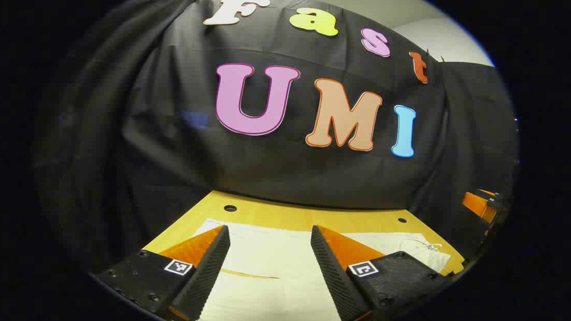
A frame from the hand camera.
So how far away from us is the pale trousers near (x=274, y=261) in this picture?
36.4 centimeters.
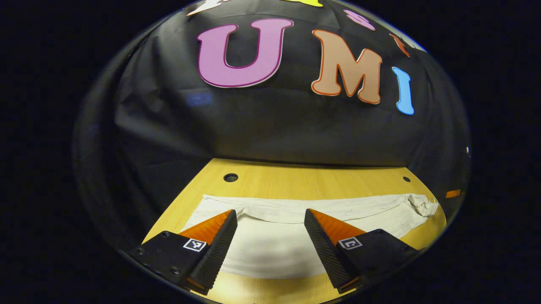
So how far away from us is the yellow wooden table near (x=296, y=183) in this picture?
40.8 centimeters.
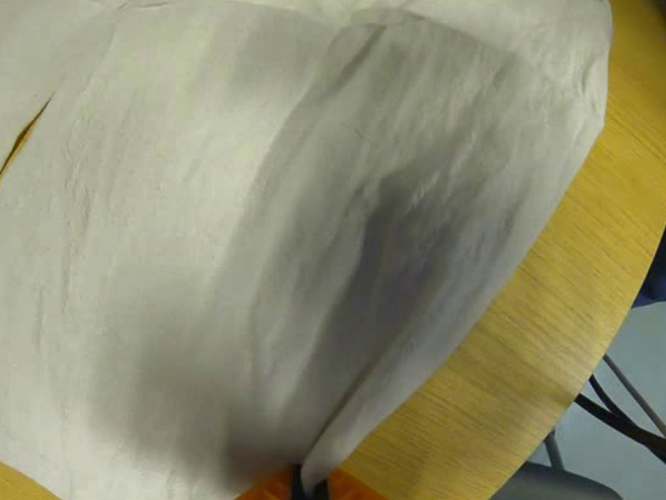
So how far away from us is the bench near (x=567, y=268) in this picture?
12.9 centimeters.
